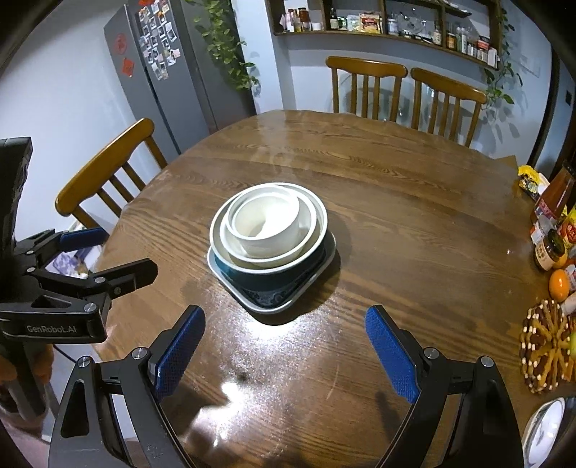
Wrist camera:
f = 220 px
I need to know if point (221, 386) is closer than 100 mm to the camera. (yes/no)
Answer: No.
What's the camera's distance to point (426, 198)? Answer in a sentence.
Answer: The camera is 339 mm from point (426, 198).
Report the point-to-point distance between point (289, 237) and point (221, 386). Tell me briefly.
Answer: approx 189 mm
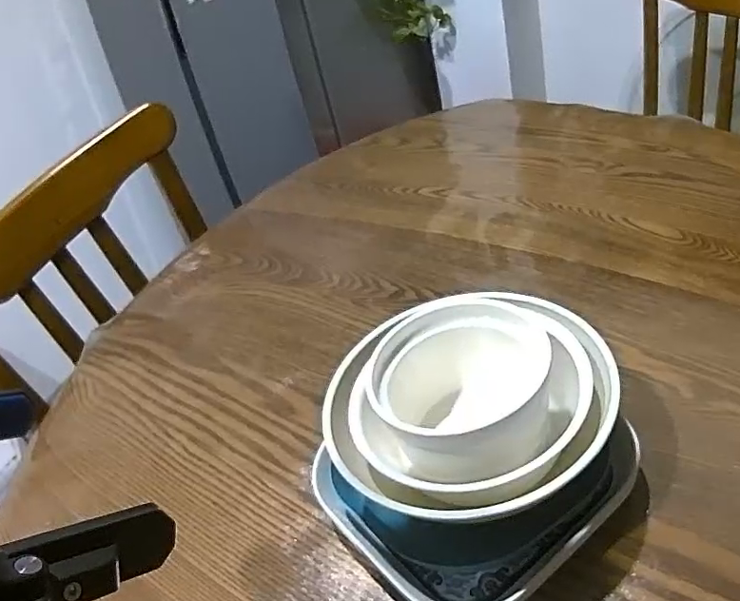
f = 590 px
I need to know if point (682, 583) is closer than 500 mm to the camera. (yes/no)
Answer: Yes.
What's the camera's distance to point (152, 140)? Answer in a sentence.
Answer: The camera is 759 mm from point (152, 140).
Report the point-to-point distance between point (152, 140) and point (735, 500). Tell me briefly.
Answer: approx 783 mm
